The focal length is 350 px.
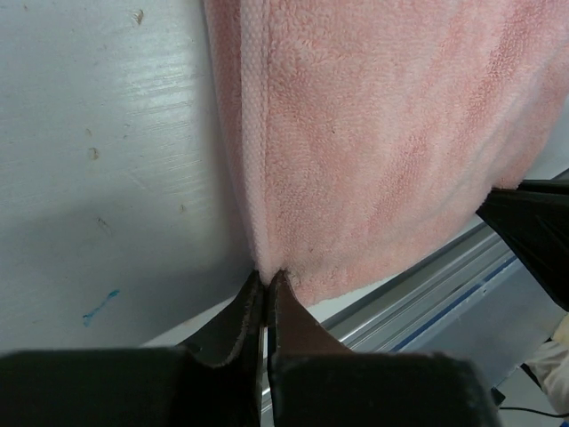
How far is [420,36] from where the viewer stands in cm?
11.5

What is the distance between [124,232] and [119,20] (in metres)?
0.06

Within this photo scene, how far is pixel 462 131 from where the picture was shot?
154mm

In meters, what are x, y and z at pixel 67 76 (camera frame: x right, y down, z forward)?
(-0.053, -0.033, 0.081)

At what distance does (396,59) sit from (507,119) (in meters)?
0.09

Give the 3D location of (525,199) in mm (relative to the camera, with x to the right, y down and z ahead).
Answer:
(132, -9, 193)

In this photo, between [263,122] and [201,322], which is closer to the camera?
[263,122]

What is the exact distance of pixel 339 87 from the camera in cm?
10.8

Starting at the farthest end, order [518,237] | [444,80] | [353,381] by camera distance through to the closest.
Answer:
[518,237], [444,80], [353,381]

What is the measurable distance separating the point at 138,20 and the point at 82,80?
0.02 m

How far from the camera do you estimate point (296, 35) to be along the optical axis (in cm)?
9.2

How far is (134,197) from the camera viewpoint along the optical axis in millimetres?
104

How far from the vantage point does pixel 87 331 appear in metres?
0.12

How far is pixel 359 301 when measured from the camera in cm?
21.7

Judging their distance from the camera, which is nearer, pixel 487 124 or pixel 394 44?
pixel 394 44

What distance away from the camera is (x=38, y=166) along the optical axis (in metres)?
0.09

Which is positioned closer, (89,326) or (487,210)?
(89,326)

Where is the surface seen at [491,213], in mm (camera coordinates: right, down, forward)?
(122, -1, 208)

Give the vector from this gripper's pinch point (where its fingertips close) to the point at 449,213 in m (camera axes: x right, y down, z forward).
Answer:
(0.096, -0.026, 0.042)

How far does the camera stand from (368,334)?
0.24m

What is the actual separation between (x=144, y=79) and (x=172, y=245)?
0.178 feet

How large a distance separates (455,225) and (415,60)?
11.7 cm

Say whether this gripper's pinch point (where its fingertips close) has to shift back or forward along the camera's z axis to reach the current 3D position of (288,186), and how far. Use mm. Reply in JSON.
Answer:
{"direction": "back", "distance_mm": 29}

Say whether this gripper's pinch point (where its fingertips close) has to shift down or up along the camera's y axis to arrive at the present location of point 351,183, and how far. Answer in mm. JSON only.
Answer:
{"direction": "up", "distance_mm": 37}

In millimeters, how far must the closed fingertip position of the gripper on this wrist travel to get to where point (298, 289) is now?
16

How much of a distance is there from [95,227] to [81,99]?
3.7 cm

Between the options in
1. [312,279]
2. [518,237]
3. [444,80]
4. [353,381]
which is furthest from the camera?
[518,237]
